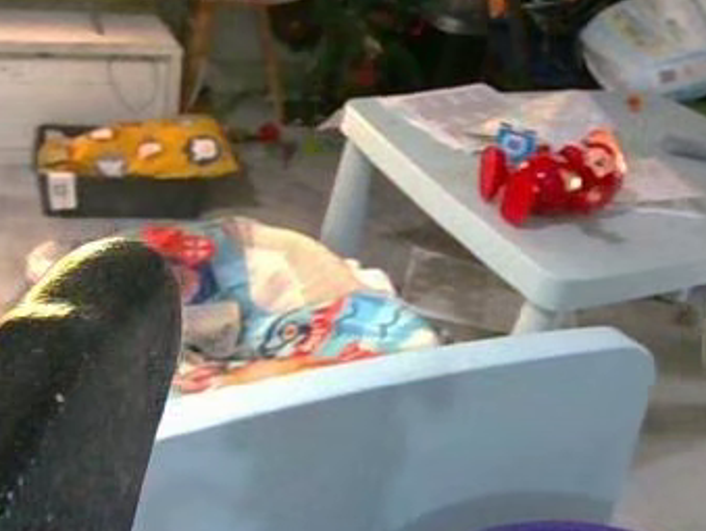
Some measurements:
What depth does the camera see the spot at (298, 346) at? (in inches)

45.3 in

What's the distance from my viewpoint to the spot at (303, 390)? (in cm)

45.3 cm

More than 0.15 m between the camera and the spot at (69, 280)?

no

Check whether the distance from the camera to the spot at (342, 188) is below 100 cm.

no

